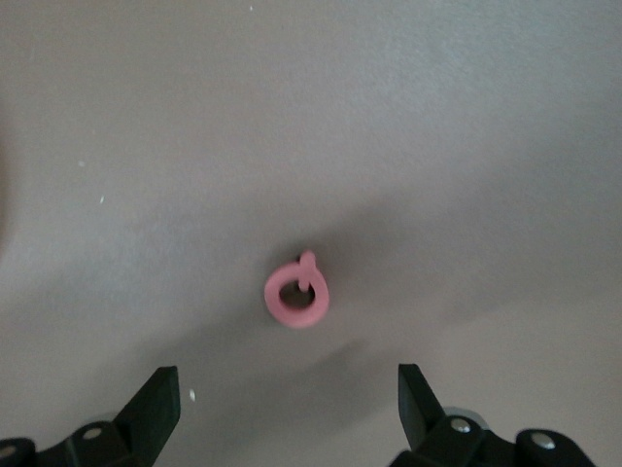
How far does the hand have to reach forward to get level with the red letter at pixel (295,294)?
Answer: 3.6cm in the pointing direction.
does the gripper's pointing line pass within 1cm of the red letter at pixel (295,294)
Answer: No.
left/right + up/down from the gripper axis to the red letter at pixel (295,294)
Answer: Move 0.2cm to the right and 2.5cm up.
